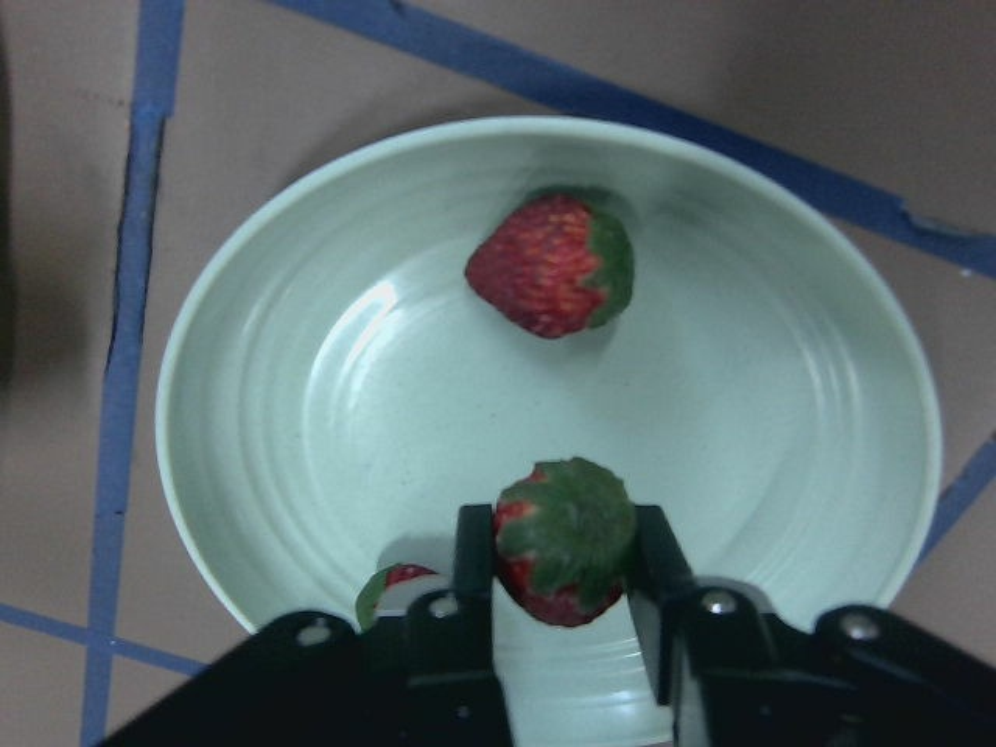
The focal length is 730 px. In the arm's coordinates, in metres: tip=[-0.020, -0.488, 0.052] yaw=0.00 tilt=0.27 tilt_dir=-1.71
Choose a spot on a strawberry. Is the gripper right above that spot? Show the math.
Strawberry: at (565, 542)
Where the gripper would land: (563, 547)
Error right in the image: about 0.000 m
Error up in the image: about 0.021 m
Image right, in the arm's axes = (cos(yaw), sin(yaw)) = (cos(0.00), sin(0.00)) = (1.000, 0.000)
Image up, in the arm's axes = (-sin(yaw), cos(yaw)) = (0.000, 1.000)
Move = error right * image right + error up * image up = 0.000 * (1.000, 0.000) + 0.021 * (0.000, 1.000) = (0.000, 0.021) m
Target = tip + move = (-0.020, -0.488) + (0.000, 0.021) = (-0.020, -0.467) m
Distance to move = sqrt(0.000^2 + 0.021^2) = 0.021 m
Lined up (within 0.02 m)? 0.021 >= 0.02, so no
